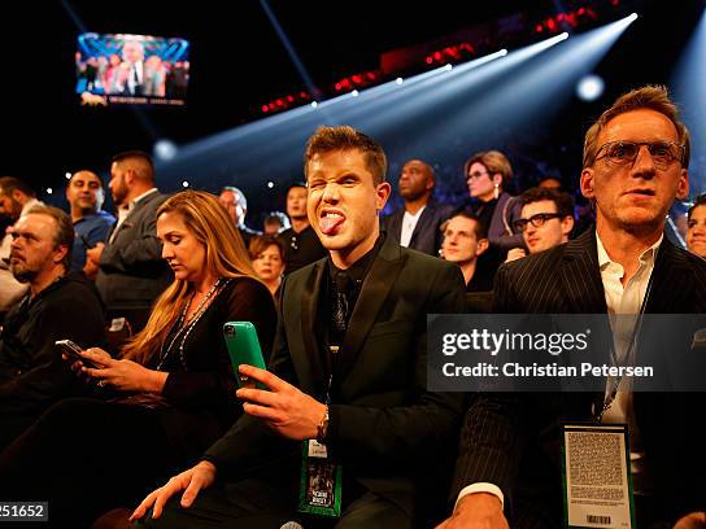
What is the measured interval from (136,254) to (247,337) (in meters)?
2.88

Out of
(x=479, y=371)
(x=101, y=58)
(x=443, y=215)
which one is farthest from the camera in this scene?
(x=101, y=58)

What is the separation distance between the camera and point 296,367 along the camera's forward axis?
2.11m

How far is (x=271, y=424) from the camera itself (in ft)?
5.72

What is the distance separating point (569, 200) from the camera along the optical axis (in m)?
3.94

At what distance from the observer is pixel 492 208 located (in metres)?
5.02

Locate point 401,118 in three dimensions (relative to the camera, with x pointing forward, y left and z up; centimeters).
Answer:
(1195, -84, 253)

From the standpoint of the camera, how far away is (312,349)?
2079 millimetres

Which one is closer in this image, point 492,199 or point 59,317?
point 59,317

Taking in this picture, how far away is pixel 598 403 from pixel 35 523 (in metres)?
1.86

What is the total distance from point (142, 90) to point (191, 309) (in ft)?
33.9

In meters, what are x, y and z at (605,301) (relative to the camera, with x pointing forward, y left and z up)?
(1.82, -0.67, -0.10)

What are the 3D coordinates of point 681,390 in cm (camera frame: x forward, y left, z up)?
(170, -81, -31)

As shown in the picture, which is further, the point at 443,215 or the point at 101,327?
the point at 443,215

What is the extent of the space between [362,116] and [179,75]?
338 cm

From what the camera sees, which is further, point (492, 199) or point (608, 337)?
point (492, 199)

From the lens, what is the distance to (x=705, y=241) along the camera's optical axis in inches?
141

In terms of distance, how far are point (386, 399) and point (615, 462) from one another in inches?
25.1

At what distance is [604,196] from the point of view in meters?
1.90

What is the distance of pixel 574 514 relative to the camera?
1.64m

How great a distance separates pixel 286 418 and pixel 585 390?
0.77 m

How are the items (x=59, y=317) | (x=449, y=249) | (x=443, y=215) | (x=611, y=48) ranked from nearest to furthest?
(x=59, y=317) < (x=449, y=249) < (x=443, y=215) < (x=611, y=48)

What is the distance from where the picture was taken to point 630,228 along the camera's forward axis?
1.86m
